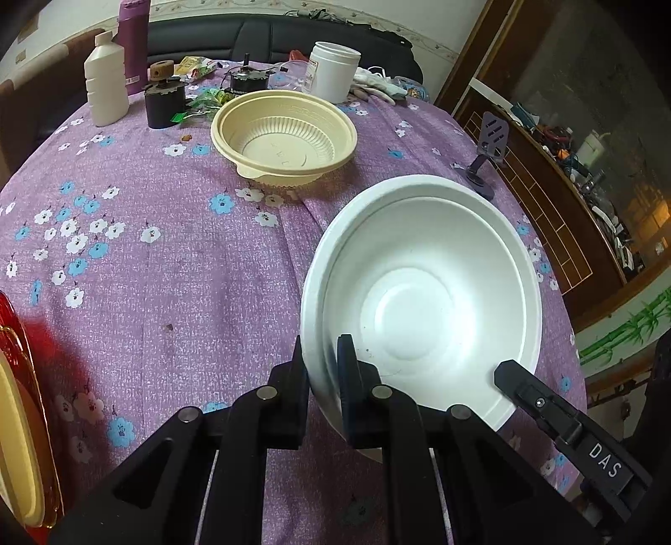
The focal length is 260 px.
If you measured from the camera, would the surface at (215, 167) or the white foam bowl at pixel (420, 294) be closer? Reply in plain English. Measured from the camera, the closer of the surface at (215, 167) and the white foam bowl at pixel (420, 294) is the white foam bowl at pixel (420, 294).
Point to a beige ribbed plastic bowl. (285, 138)
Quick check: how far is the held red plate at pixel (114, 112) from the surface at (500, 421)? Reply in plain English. This photo doesn't show any held red plate.
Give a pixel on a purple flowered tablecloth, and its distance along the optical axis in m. (147, 273), 0.165 meters
